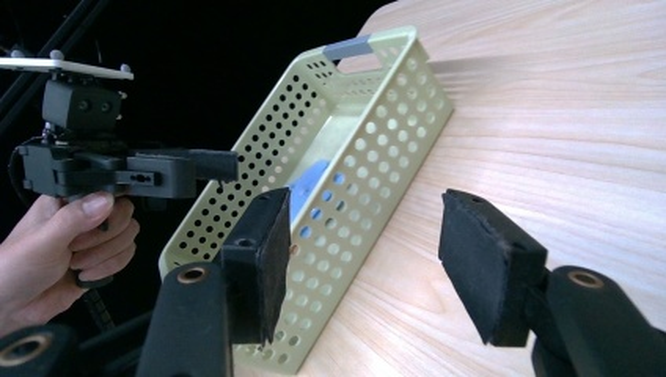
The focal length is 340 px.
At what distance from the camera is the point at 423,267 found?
0.797ft

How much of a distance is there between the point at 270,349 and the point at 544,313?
22.6cm

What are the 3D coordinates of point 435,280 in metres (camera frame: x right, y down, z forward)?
(0.070, 0.063, 0.231)

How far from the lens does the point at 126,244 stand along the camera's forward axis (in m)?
0.266

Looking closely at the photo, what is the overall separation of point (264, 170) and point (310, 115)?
9.2cm

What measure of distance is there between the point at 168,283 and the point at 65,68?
0.234 metres

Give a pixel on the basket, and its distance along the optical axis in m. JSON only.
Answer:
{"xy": [369, 134], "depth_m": 0.254}

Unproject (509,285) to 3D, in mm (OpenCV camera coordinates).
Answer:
(36, 20, 69)

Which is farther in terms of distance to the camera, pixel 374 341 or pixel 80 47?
pixel 80 47

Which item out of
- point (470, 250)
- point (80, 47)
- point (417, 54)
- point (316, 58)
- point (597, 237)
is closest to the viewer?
point (470, 250)

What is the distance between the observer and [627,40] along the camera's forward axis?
22.6cm

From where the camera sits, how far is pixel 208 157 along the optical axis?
264mm

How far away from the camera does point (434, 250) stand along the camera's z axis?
0.244m

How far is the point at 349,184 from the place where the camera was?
254 millimetres

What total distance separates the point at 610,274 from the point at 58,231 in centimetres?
32.0

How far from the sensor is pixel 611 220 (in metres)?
0.179

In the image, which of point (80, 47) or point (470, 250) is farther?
point (80, 47)

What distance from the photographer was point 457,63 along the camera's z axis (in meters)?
0.335
